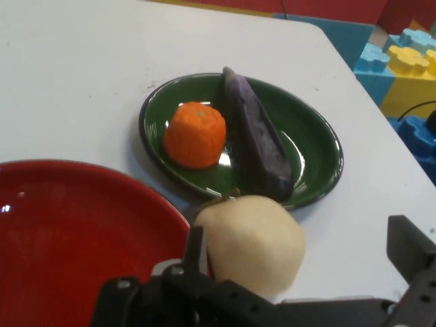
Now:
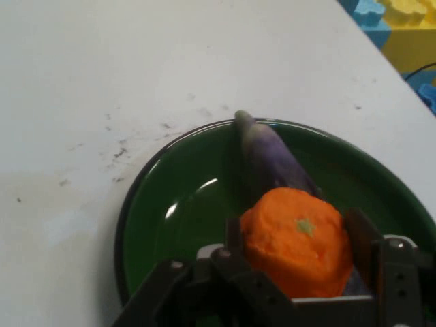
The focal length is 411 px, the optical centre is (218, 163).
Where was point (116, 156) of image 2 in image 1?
[148, 87]
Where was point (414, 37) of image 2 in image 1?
[417, 85]
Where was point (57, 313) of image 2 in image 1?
[104, 144]
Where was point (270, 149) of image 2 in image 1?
[239, 85]
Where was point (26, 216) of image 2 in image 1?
[94, 103]
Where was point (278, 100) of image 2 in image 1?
[260, 77]
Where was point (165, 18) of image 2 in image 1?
[194, 25]
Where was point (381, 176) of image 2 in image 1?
[310, 114]
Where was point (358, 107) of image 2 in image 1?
[317, 89]
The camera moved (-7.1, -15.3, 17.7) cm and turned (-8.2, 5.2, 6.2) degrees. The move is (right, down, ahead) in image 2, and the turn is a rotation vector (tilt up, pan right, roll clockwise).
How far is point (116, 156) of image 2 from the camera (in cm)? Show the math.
In image 1: (148, 87)
Lens distortion: small
Without the rotation = (148, 87) rotated by (8.2, -5.2, -6.2) degrees = (94, 33)
Shift in y = 33 − 156 = -123 px
Pixels from centre = 33 − 163 = -130 px
Depth = (focal length × move down − pixels from centre × move ahead) ÷ shift = (411 × (-15.3) − (-130) × 17.7) ÷ (-123) = (-6288.3 − (-2301)) ÷ (-123) = -3987.3 ÷ (-123) = 32.4 cm
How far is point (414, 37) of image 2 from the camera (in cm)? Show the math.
In image 1: (417, 85)
Lens distortion: small
Without the rotation = (417, 85) rotated by (8.2, -5.2, -6.2) degrees = (367, 7)
Shift in x = 367 − 414 = -47 px
Pixels from centre = 367 − 218 = 149 px
Depth = (focal length × move right − pixels from centre × move ahead) ÷ shift = (411 × (-7.1) − 149 × 17.7) ÷ (-47) = (-2918.1 − 2637.3) ÷ (-47) = -5555.4 ÷ (-47) = 118.2 cm
